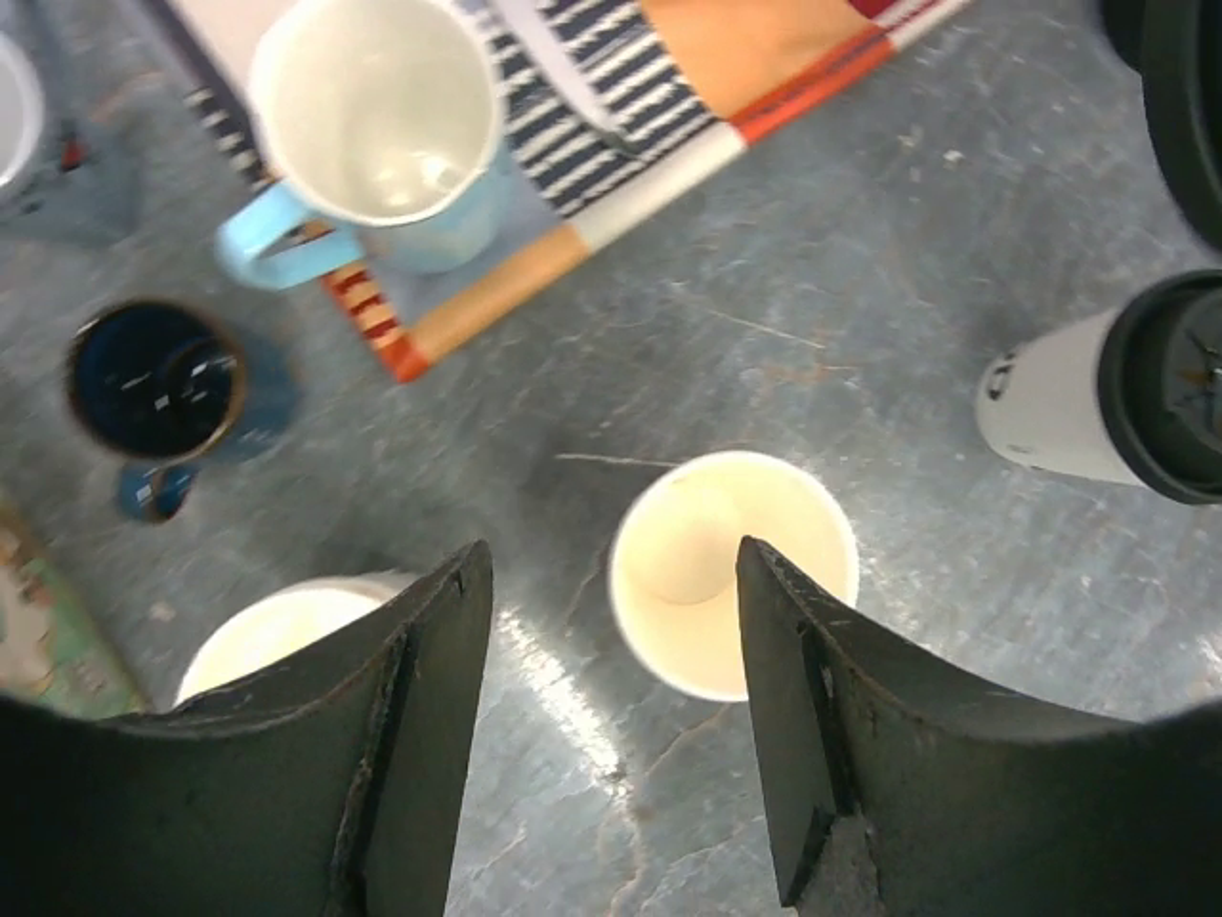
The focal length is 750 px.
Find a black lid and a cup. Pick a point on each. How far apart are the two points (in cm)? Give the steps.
Black lid: pixel (1159, 363), depth ≈ 26.3 cm
Cup: pixel (375, 94), depth ≈ 28.8 cm
Difference across the image ≈ 30.6 cm
Depth difference = 28.8 - 26.3 = 2.5 cm
Distance = √(difference across the image² + depth difference²) = √(30.6² + 2.5²) = 30.7 cm
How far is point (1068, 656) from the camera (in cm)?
39.4
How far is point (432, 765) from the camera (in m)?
0.102
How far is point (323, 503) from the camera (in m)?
0.358
